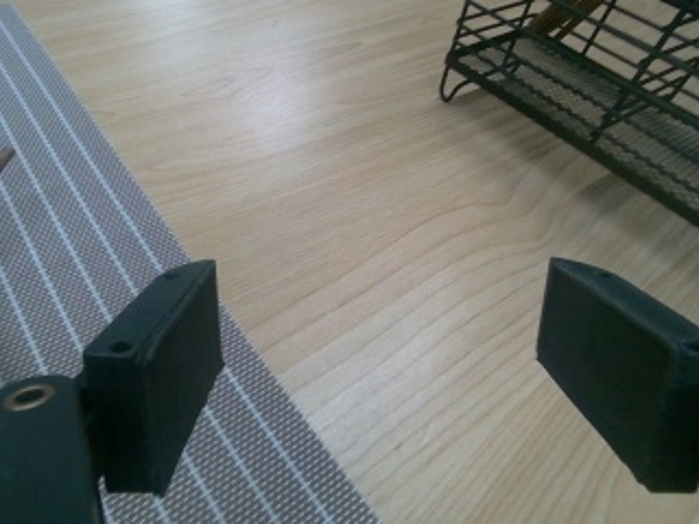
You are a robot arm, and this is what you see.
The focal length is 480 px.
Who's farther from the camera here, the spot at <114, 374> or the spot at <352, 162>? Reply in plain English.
Farther: the spot at <352, 162>

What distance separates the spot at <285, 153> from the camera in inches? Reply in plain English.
Close to 9.6 inches.

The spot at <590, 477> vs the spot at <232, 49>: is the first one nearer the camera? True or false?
True.

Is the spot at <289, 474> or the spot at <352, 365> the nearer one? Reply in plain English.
That would be the spot at <289, 474>.

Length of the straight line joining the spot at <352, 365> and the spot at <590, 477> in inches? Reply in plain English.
~3.5 inches

